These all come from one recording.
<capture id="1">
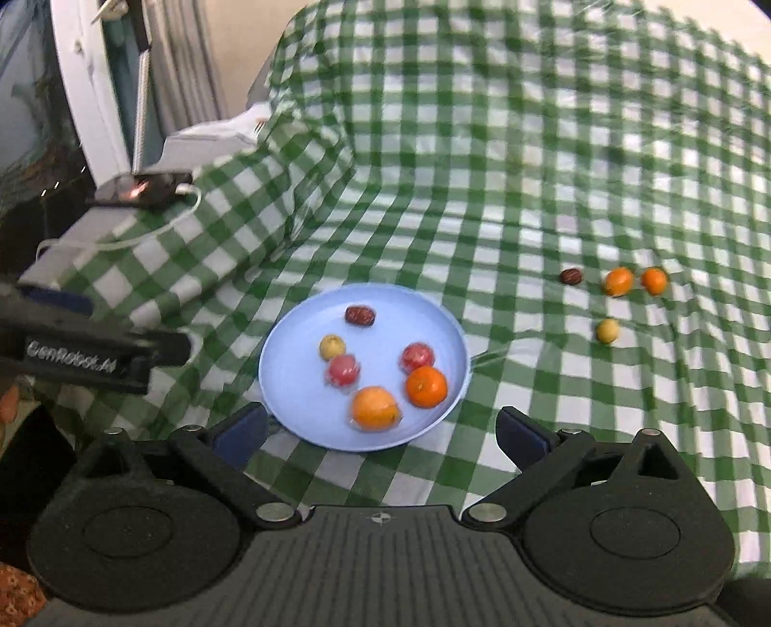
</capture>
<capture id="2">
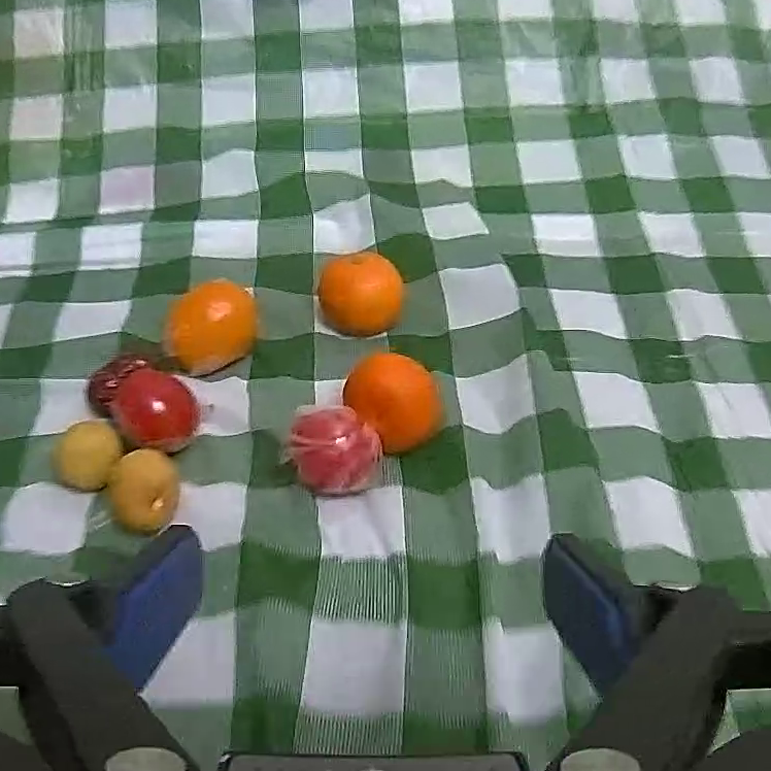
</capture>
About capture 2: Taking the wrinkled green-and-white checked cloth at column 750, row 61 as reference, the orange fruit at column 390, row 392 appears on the left side in the photo.
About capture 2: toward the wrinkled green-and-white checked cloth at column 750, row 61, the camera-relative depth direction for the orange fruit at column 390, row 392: farther
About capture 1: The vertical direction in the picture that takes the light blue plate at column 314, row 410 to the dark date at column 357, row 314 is up.
